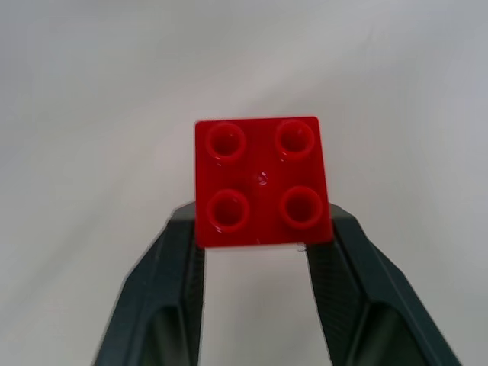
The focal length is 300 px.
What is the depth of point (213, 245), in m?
0.069
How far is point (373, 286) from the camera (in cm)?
6.0
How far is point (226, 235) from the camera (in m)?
0.069
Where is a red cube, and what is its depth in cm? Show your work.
Location: (261, 188)
Opposite edges: (196, 184), (325, 179)
Span in the image = √((325 − 196)² + (184 − 179)²) = 129 px
Physical span ≈ 3.1 cm
Depth = focal length × physical span ÷ span in the image = 300 × 3.1 ÷ 129 = 7.2 cm
